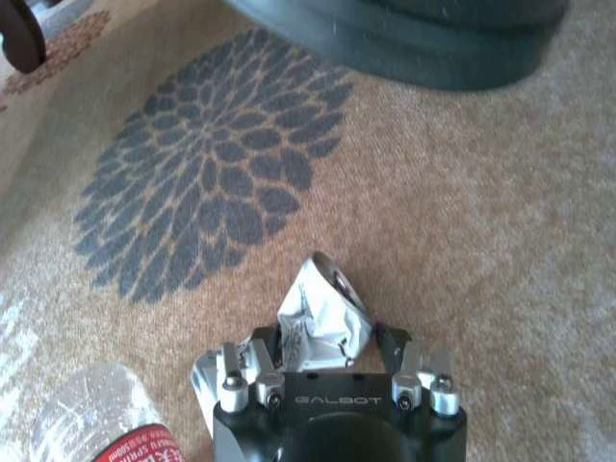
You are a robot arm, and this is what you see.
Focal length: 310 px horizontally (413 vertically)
How much distance separates the camera from the point at x=401, y=285? (in centimeters)

Close to 22.2 cm.

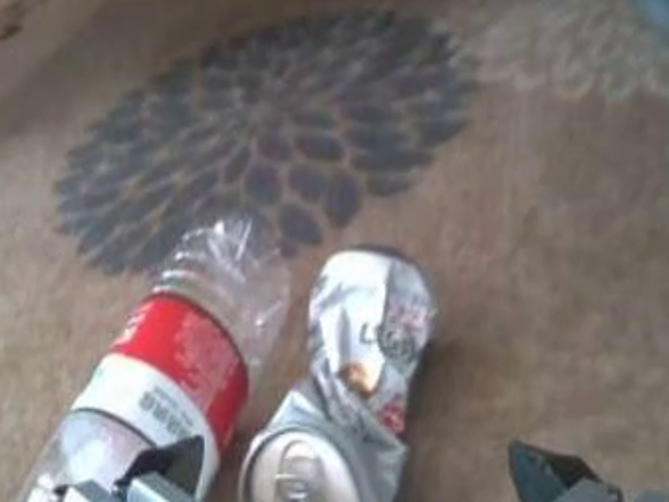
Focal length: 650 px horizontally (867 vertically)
How much distance separates the camera from the red label at x=157, y=358? (in centimeters)

Close to 26.6 cm.

